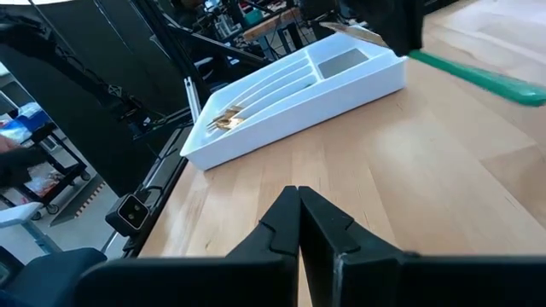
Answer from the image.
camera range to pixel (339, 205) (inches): 11.4
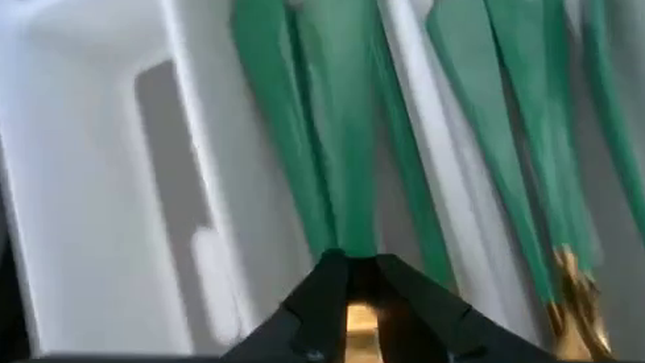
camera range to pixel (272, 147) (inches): 5.2
